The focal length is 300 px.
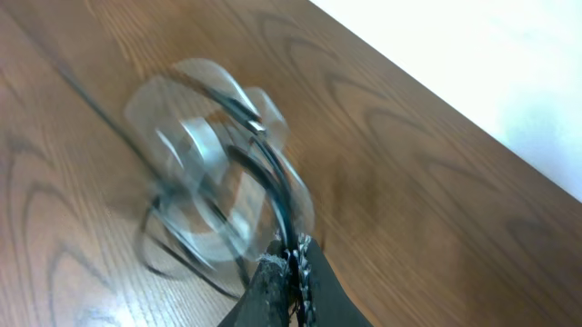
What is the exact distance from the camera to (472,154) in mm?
422

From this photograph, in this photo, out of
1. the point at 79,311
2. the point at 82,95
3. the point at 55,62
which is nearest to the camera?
the point at 79,311

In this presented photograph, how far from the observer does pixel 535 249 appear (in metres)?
0.36

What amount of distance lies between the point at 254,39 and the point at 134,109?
9.60 inches

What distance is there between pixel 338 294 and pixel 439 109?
46.8cm

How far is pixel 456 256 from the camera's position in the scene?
0.36 m

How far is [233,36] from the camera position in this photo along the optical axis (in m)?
0.55

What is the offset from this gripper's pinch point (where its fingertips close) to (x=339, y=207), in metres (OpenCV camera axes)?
(0.069, 0.026, 0.302)

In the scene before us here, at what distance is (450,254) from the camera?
1.196ft

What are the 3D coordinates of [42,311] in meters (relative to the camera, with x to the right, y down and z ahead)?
(-0.299, 0.182, 0.356)

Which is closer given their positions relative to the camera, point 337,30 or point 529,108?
point 529,108

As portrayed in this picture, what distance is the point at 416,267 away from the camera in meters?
0.36

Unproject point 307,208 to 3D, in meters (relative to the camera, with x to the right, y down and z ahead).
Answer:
(0.026, 0.063, 0.398)

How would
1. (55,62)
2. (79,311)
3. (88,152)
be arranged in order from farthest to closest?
1. (55,62)
2. (88,152)
3. (79,311)

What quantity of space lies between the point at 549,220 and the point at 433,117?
0.20 meters

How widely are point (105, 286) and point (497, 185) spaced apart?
53.2 centimetres

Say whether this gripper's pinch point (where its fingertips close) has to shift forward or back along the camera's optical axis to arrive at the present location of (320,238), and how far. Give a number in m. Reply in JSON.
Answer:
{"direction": "forward", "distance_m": 0.286}

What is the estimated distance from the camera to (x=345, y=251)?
14.64 inches

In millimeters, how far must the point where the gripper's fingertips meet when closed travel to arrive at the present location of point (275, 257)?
12

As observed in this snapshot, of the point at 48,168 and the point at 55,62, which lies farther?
the point at 55,62

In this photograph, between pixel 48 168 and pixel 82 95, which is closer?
pixel 48 168

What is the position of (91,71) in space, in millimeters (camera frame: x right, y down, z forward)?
(-354, -163, 526)

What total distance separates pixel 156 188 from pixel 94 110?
195mm

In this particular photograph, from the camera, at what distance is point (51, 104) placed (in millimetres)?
496

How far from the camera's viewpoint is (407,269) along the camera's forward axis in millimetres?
359

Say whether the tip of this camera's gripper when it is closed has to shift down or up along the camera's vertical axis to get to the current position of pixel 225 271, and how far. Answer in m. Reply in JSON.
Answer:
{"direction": "down", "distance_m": 0.102}

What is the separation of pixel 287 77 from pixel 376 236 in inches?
11.46
